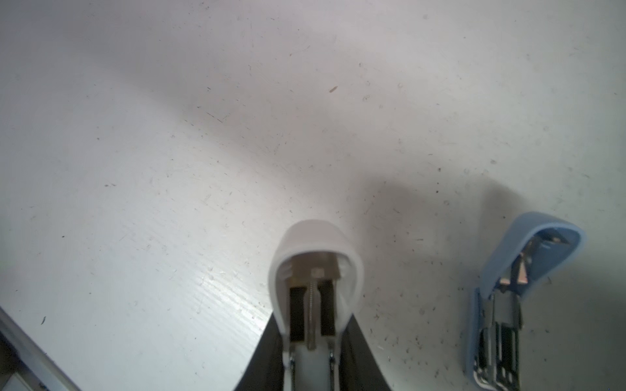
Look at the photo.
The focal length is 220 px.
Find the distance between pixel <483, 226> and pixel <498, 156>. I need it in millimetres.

54 mm.

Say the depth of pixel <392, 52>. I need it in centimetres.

19.3 cm.

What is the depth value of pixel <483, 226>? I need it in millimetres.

161 mm.

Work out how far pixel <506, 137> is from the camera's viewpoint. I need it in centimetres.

17.2 cm.

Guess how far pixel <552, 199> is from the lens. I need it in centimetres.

16.1 cm.

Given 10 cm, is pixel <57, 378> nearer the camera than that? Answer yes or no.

No.

